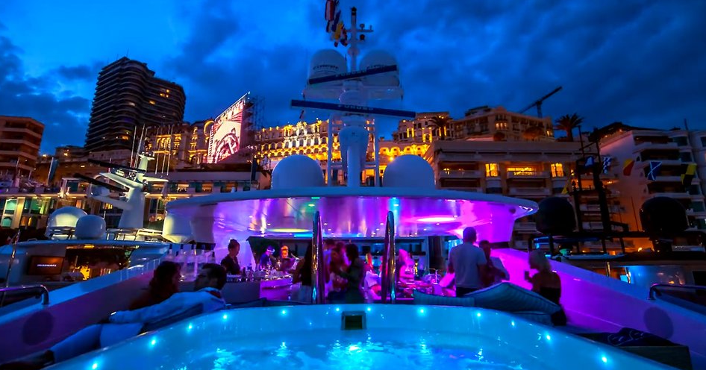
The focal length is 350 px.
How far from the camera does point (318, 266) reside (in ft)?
16.8

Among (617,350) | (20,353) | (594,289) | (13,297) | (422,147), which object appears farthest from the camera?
(422,147)

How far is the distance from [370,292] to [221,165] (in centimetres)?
4811

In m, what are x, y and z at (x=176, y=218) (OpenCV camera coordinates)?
(-9.88, 1.85, 19.60)

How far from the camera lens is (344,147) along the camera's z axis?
398 inches

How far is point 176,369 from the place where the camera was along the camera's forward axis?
2.92m

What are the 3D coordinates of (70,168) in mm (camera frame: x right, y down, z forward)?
(-53761, -3226, 66918)

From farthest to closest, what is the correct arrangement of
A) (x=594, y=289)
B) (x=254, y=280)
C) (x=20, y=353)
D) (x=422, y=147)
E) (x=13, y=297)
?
(x=422, y=147) → (x=254, y=280) → (x=594, y=289) → (x=13, y=297) → (x=20, y=353)

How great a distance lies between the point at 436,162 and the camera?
45265 millimetres

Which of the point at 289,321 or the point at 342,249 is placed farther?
the point at 342,249

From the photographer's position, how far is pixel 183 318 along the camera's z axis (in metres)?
3.46

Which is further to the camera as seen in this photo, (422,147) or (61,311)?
(422,147)

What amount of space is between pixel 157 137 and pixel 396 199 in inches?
3474

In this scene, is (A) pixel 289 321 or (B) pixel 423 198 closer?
(A) pixel 289 321

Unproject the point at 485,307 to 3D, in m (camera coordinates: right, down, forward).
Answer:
(1.64, 1.51, 4.26)

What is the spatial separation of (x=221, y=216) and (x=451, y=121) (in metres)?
66.7

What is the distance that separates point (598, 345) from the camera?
95.1 inches

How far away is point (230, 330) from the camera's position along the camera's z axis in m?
3.77

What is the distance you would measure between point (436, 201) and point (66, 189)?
46501 mm

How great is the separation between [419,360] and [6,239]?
35188 mm

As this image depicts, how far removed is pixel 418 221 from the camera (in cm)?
922

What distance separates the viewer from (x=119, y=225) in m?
20.6

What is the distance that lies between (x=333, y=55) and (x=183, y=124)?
77.6m
